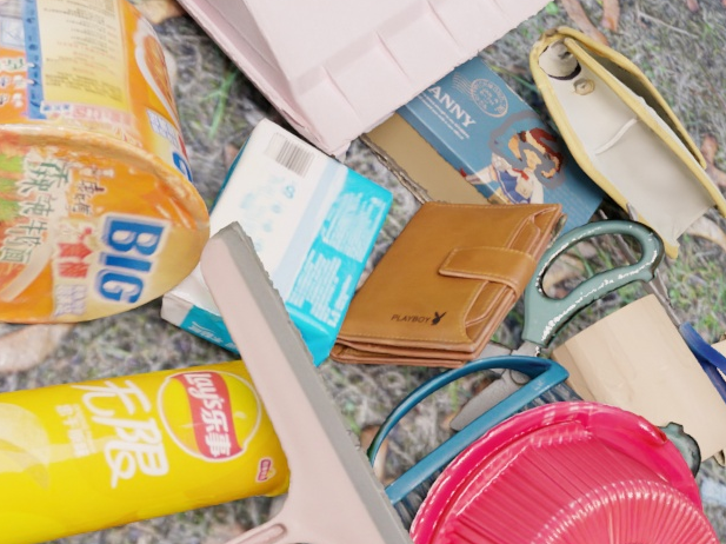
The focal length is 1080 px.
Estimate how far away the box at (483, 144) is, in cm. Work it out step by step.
Opposite edges: (431, 86), (567, 231)
Actual span across the view ≈ 13.1 cm
Span in the image = sqrt((567 - 431)^2 + (231 - 86)^2) = 199 px
Distance from the camera = focal length * actual span / span in the image = 1080 * 13.1 / 199 = 71.1 cm
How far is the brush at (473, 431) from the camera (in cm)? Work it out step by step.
Opposite edges: (389, 499), (546, 358)
Actual span across the view ≈ 11.6 cm
Span in the image = sqrt((546 - 389)^2 + (499 - 358)^2) = 211 px
Distance from the camera = focal length * actual span / span in the image = 1080 * 11.6 / 211 = 59.4 cm
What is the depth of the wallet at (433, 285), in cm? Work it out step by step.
Opposite edges: (333, 359), (560, 208)
Actual span across the view ≈ 15.8 cm
Span in the image = sqrt((560 - 333)^2 + (359 - 208)^2) = 273 px
Distance from the camera = focal length * actual span / span in the image = 1080 * 15.8 / 273 = 62.5 cm
